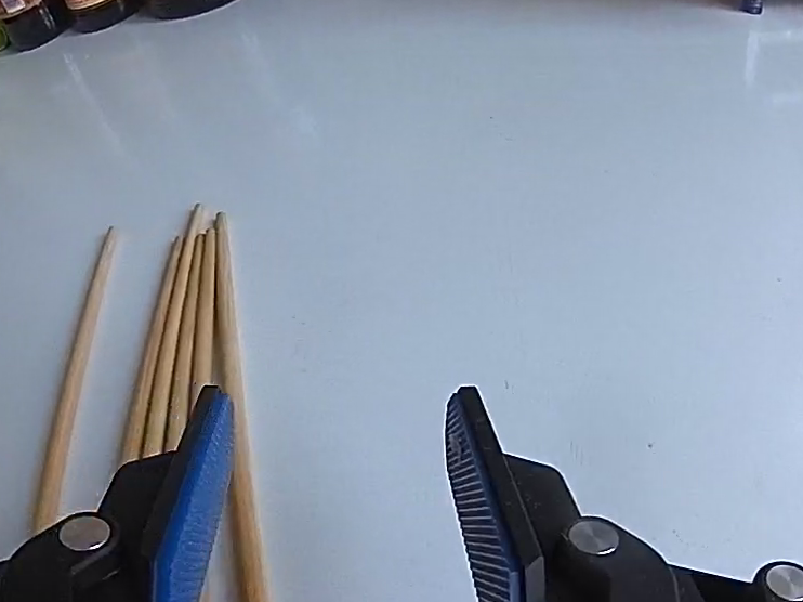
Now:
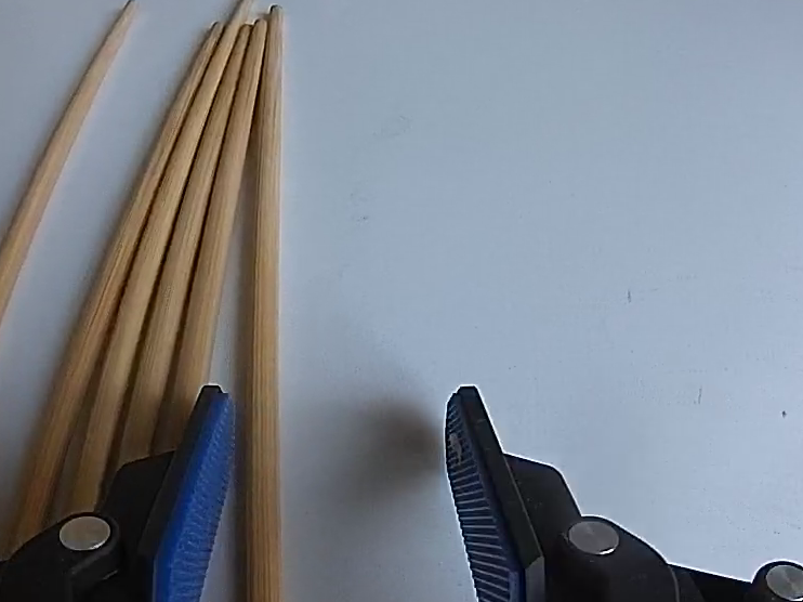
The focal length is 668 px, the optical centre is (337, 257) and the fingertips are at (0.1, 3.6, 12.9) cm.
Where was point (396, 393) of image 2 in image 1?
[371, 487]
